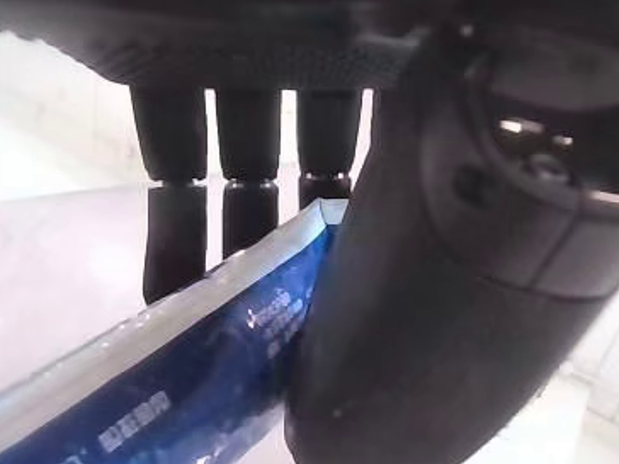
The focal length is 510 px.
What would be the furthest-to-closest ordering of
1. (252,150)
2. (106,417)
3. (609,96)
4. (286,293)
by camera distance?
1. (252,150)
2. (286,293)
3. (106,417)
4. (609,96)

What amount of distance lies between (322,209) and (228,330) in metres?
0.049

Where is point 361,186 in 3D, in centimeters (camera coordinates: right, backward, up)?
(0.7, -6.6, 0.6)

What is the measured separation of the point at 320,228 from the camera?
0.406ft

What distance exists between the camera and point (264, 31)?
6.2 centimetres

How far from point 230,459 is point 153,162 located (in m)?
0.077

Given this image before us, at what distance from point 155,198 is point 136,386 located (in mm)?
69

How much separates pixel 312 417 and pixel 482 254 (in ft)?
0.122

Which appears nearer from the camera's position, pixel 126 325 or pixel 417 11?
pixel 417 11

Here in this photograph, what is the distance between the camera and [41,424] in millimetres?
70

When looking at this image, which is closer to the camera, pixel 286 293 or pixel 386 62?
pixel 386 62

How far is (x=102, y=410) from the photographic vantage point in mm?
75

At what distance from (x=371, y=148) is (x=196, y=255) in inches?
3.54

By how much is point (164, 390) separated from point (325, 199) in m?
0.069

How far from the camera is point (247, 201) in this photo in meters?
0.142

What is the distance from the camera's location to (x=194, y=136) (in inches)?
4.96

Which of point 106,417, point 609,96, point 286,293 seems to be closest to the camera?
point 609,96

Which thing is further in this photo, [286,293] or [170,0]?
[286,293]

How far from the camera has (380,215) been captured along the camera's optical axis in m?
0.062

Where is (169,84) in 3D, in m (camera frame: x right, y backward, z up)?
(-0.023, -0.084, 0.024)

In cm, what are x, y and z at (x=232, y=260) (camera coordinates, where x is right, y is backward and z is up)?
(-1.6, -10.3, -0.6)

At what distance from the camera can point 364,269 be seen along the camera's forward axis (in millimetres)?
65

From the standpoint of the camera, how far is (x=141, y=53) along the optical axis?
0.235ft
